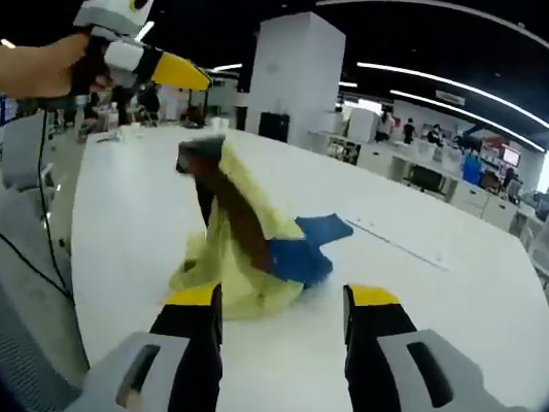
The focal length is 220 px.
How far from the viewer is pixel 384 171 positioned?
2131 millimetres

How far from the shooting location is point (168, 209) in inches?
17.71

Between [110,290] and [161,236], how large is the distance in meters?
0.153

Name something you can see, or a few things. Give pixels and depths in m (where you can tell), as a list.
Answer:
- lifted garment [236, 241]
- tabletop [143, 212]: 0.416 m

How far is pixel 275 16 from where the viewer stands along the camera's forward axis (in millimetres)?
2541

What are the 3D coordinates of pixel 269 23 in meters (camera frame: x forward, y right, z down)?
(2.612, -0.118, -2.938)

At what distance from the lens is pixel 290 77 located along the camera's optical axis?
2680 millimetres

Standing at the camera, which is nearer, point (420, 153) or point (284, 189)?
point (284, 189)

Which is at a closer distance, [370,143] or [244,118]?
[370,143]

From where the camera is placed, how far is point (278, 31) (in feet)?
8.440

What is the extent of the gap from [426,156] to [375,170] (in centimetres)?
61.5

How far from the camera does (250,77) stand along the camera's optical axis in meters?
3.212

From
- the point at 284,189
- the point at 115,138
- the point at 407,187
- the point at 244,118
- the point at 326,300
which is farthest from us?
the point at 244,118

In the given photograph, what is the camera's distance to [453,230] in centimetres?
53.9

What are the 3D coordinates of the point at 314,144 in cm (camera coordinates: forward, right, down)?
(325.9, 62.2, -94.9)

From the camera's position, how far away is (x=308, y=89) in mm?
2758

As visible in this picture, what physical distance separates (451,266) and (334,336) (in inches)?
14.32

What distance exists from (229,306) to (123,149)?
97.3cm
